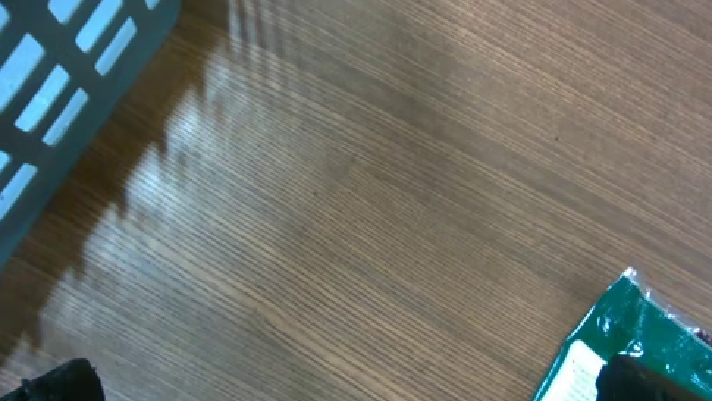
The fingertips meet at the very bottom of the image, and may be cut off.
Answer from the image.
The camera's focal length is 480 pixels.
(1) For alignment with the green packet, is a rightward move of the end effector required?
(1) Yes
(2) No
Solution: (1) Yes
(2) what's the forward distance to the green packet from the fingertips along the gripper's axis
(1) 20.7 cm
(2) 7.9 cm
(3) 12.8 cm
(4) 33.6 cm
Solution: (3) 12.8 cm
